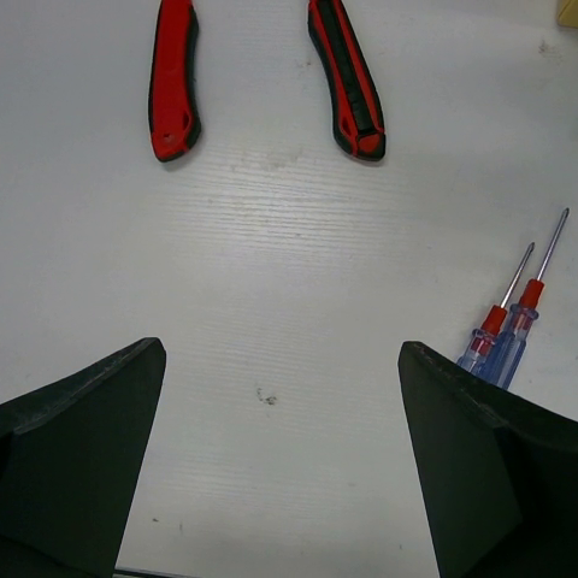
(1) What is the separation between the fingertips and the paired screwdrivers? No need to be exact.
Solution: 25 cm
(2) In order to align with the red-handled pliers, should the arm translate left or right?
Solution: left
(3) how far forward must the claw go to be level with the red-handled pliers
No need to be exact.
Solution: 28 cm
